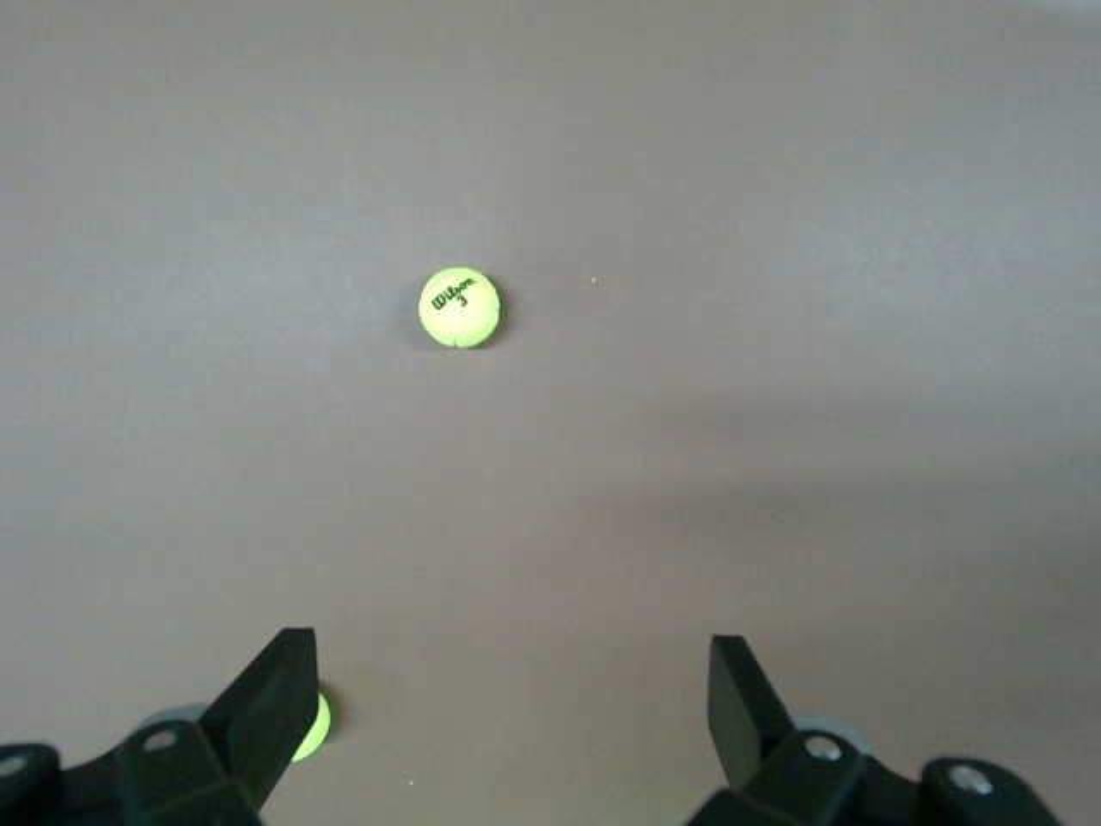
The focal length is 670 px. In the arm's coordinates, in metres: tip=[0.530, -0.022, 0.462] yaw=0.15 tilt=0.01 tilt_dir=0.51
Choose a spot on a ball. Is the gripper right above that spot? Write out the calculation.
Ball: at (460, 302)
Going straight down, the gripper lands at: (539, 445)
Error right in the picture ~ -0.062 m
Error up in the picture ~ 0.129 m
Picture right, in the arm's axes = (cos(yaw), sin(yaw)) = (cos(0.15), sin(0.15)) = (0.989, 0.149)
Picture up, in the arm's axes = (-sin(yaw), cos(yaw)) = (-0.149, 0.989)
Move = error right * picture right + error up * picture up = -0.062 * (0.989, 0.149) + 0.129 * (-0.149, 0.989) = (-0.081, 0.118) m
Goal = tip + move = (0.530, -0.022) + (-0.081, 0.118) = (0.449, 0.096) m
Length of the move = sqrt((-0.081)**2 + 0.118**2) = 0.143 m
Lined up (within 0.02 m)? 0.143 >= 0.02, so no
